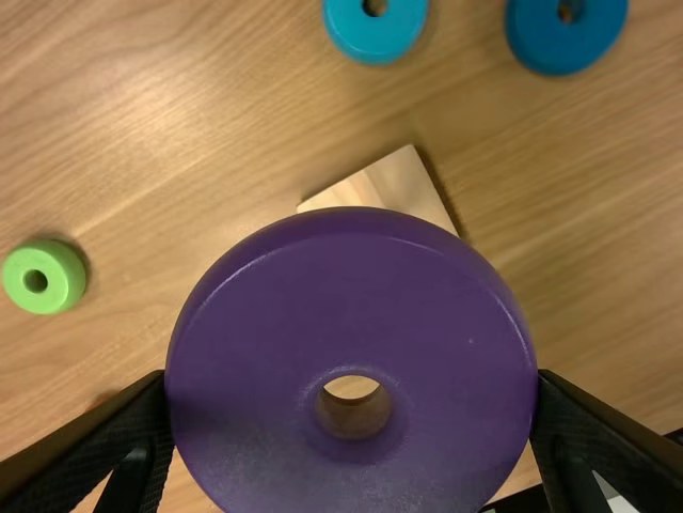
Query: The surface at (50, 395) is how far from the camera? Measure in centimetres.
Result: Depth: 33.0 centimetres.
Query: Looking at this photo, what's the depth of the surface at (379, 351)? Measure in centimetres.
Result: Around 7.8 centimetres.
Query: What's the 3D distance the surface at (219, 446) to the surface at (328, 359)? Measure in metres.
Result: The distance is about 0.029 metres.
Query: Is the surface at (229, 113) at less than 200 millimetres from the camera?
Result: nope
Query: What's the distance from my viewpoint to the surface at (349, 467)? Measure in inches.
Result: 3.3 inches.
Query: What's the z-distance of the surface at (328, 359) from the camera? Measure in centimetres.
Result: Around 7.8 centimetres.
